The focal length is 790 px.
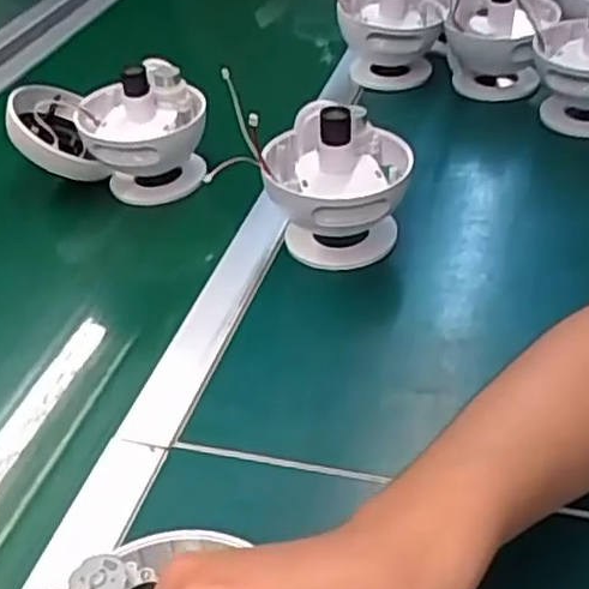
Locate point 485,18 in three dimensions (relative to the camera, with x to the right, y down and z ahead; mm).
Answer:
(196, -283, 809)

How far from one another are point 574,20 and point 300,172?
37.2 cm

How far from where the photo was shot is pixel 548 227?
65.9 cm

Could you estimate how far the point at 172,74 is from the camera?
72.4 centimetres

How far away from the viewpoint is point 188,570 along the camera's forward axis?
25.8 centimetres

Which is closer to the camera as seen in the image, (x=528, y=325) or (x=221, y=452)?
(x=221, y=452)

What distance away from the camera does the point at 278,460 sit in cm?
48.8

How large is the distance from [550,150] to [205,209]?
0.336m

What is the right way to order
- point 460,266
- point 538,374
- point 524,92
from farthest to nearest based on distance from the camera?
point 524,92 → point 460,266 → point 538,374

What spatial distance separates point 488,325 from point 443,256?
90 mm

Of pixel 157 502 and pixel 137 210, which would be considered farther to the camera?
pixel 137 210

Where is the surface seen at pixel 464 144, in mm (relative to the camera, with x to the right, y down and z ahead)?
(168, -147, 773)

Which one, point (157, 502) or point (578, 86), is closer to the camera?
point (157, 502)

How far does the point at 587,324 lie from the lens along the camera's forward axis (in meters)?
0.423

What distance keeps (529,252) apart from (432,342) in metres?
0.143

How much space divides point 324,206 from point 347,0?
38.6 centimetres

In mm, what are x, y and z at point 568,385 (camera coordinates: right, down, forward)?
(132, 44, 374)

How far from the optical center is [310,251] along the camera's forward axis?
0.649 m

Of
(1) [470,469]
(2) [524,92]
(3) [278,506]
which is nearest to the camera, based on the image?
(1) [470,469]

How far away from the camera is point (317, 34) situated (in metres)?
1.135

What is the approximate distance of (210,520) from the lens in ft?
1.535

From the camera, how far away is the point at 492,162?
74.7 cm

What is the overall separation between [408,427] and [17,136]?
1.484 feet
